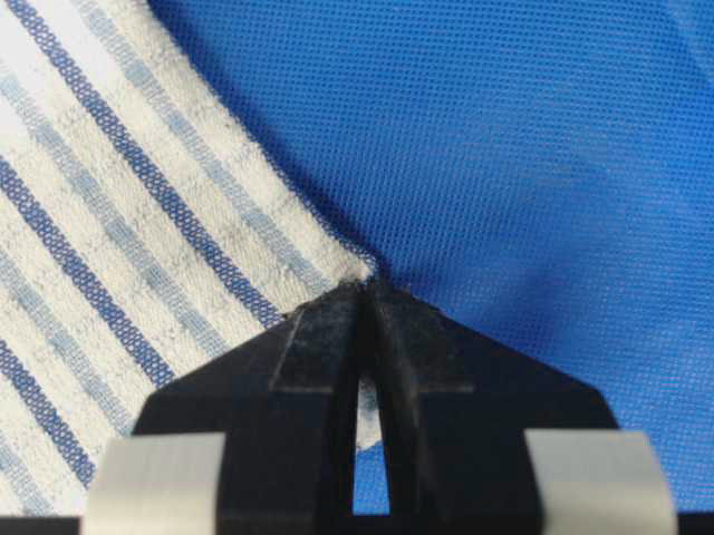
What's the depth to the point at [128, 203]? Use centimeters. 17.2 cm
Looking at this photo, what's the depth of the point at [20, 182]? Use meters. 0.173 m
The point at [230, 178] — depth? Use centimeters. 17.1 cm
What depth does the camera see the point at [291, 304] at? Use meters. 0.171 m
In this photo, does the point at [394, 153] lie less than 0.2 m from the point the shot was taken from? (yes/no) yes
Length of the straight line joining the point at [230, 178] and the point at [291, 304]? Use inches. 1.3 in
